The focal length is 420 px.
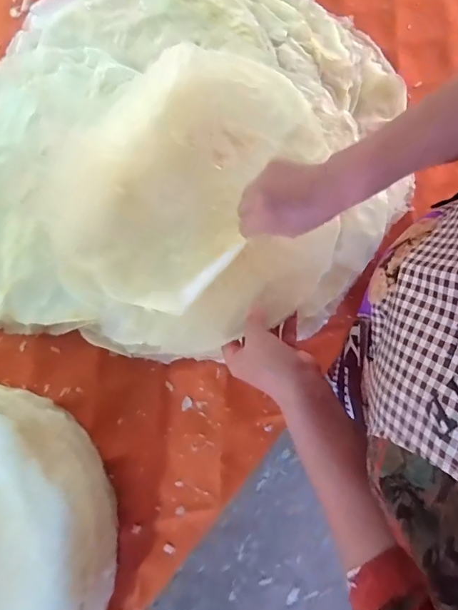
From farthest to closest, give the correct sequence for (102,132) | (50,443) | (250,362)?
(102,132), (50,443), (250,362)

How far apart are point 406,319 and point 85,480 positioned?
15.57 inches

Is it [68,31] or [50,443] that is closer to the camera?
[50,443]

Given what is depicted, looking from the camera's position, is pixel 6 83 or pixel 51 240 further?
pixel 6 83

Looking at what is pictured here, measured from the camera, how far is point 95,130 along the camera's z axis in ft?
1.871

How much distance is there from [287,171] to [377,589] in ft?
1.188

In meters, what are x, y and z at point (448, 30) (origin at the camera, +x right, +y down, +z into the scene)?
(0.352, -0.441, 0.587)

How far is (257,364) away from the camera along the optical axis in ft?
1.448

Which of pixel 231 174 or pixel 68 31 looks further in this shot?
pixel 68 31

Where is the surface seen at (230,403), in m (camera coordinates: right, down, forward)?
(0.006, 0.121, 0.553)

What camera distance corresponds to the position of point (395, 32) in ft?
1.970

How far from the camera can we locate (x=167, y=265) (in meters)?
0.536

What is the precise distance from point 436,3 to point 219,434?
748 mm

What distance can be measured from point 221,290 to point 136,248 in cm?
12.8

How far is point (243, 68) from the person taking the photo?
21.98 inches

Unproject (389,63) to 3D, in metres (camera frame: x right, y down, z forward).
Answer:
(0.249, -0.375, 0.584)

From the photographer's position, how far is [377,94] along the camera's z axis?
0.568 metres

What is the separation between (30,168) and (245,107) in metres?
0.312

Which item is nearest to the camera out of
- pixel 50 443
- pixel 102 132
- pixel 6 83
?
pixel 50 443

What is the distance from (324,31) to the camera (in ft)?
1.928

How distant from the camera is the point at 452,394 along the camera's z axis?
0.230 meters

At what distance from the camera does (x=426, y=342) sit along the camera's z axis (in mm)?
257

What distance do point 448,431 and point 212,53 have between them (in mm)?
553
